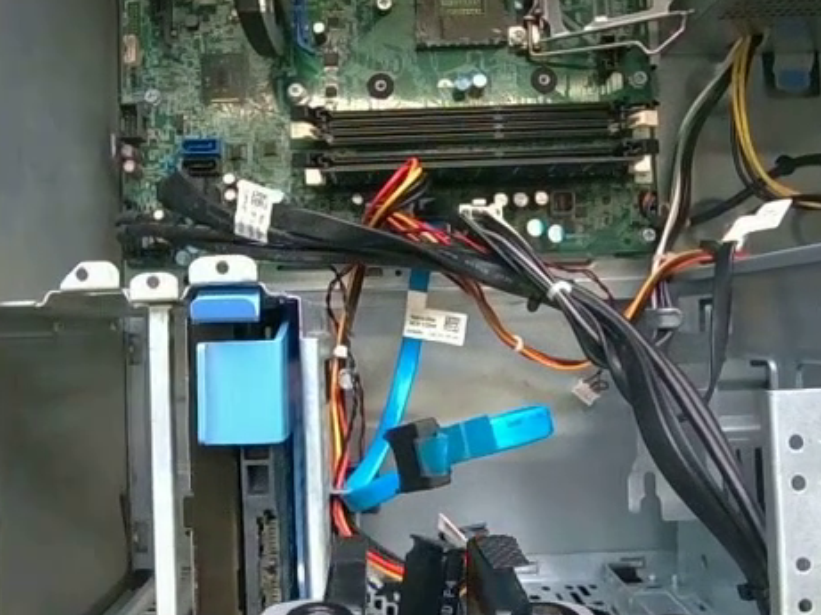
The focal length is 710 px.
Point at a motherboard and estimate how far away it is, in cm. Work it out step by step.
Pixel: (337, 20)
Edges: (121, 53), (650, 60)
Size in the image = √((650 - 121)² + (60 - 53)²) = 529 px
True size ≈ 24.2 cm
Distance = focal length · true size / size in the image = 710 · 24.2 / 529 = 32.5 cm
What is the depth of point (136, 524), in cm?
33.2
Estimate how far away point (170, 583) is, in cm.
18.0
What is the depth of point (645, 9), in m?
0.308
